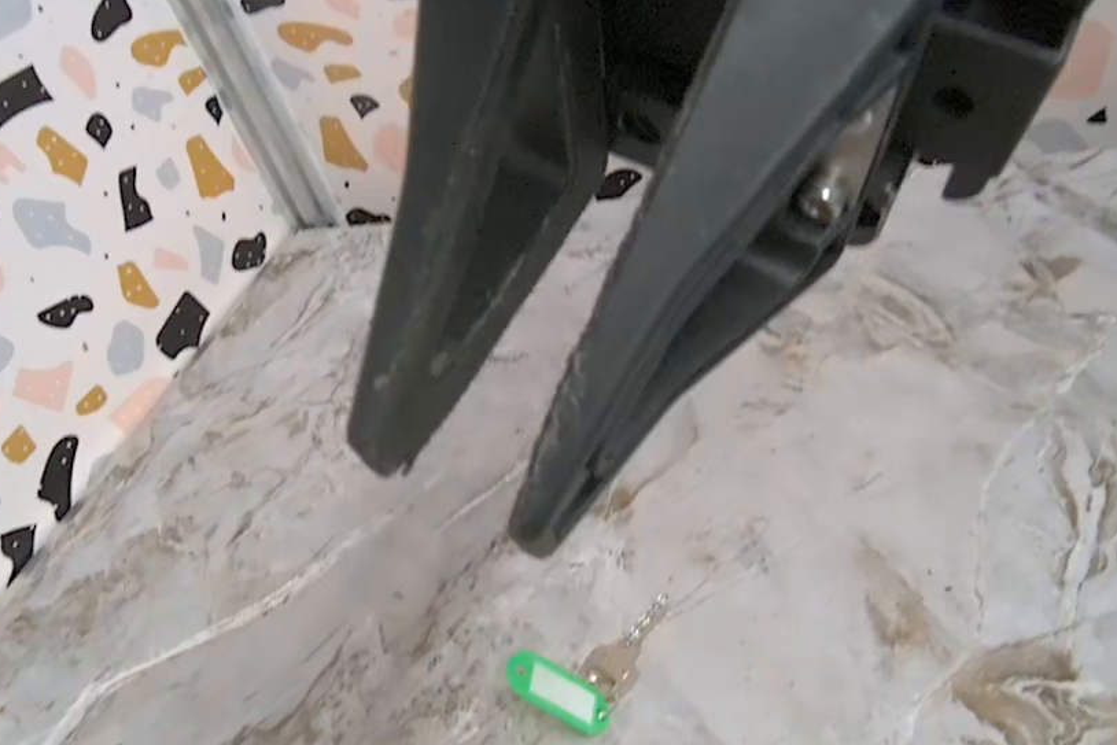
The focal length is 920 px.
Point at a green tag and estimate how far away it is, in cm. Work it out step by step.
Position in the image: (560, 692)
Edge pixels: (507, 664), (609, 721)
Size in the image = sqrt((609 - 507)^2 + (721 - 664)^2) = 117 px
Actual size ≈ 4.8 cm
Distance = focal length * actual size / size in the image = 920 * 4.8 / 117 = 37.7 cm
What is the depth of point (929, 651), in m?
0.36
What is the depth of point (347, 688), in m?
0.44
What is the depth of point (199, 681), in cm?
47.3
